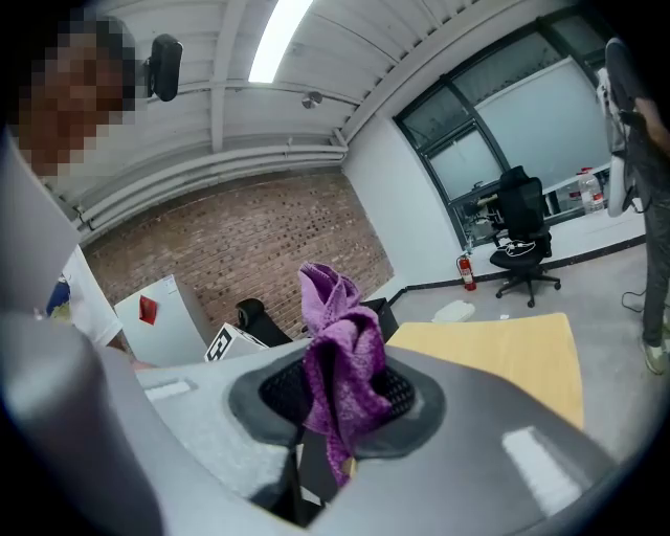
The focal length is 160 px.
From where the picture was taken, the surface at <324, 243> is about 2.00 metres away.
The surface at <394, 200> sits 2.06 metres from the camera.
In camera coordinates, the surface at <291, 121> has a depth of 1.51 metres.
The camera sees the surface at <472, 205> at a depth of 1.58 metres.
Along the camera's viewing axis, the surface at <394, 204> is 2.09 metres out.
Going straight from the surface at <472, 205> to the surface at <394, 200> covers 1.03 metres.
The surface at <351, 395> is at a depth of 0.07 metres.
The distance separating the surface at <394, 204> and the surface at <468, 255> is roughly 1.17 metres.
